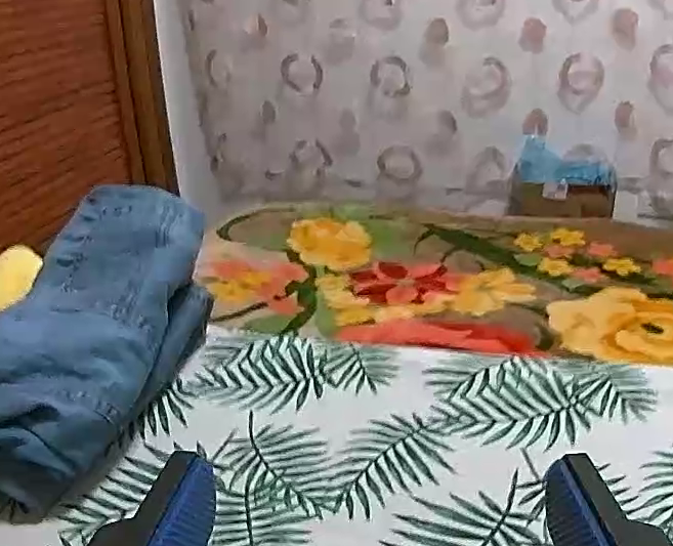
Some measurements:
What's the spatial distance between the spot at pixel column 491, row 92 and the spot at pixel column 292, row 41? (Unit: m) About 0.70 m.
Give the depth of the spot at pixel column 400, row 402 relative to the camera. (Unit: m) About 0.54 m.
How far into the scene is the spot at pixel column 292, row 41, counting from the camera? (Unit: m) About 2.25 m.
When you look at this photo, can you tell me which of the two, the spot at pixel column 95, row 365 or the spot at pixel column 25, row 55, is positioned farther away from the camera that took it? The spot at pixel column 25, row 55.
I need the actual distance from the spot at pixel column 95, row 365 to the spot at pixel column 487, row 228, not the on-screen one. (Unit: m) About 1.16 m.
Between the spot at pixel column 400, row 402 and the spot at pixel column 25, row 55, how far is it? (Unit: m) About 0.94 m.
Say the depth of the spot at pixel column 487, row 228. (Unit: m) About 1.50 m.
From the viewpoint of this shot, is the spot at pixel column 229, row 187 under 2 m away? Nope.
